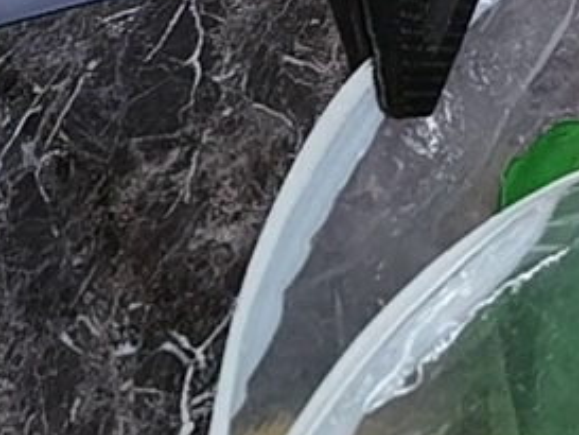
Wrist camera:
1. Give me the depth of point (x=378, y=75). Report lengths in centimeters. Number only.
15.3
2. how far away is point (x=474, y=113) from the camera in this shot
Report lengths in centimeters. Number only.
18.3
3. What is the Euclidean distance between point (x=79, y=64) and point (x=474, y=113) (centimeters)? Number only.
51.5
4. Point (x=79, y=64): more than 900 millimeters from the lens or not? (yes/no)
No
